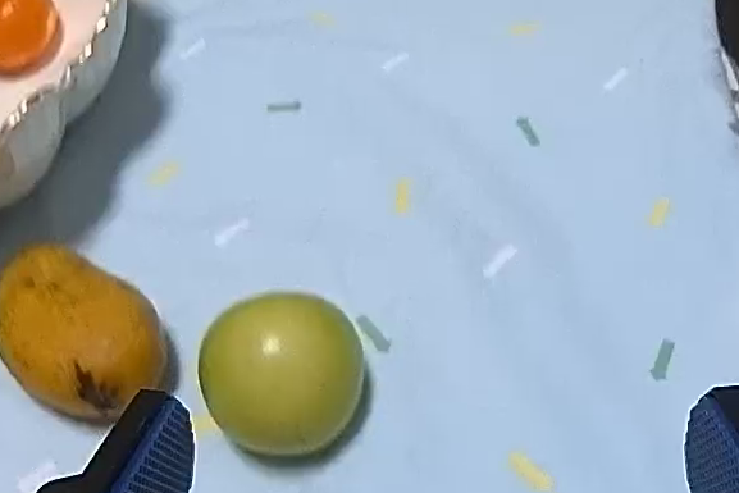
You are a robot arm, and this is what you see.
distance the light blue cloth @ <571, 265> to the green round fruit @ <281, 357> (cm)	11.1
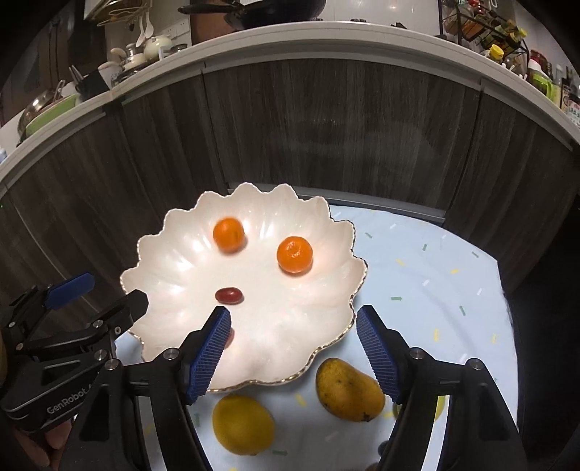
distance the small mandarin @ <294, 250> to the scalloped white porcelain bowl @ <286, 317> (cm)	7.9
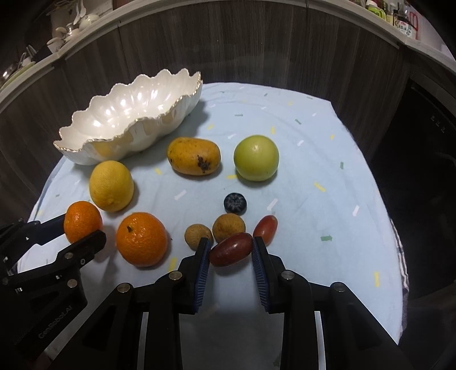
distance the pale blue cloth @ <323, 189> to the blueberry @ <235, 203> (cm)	10.0
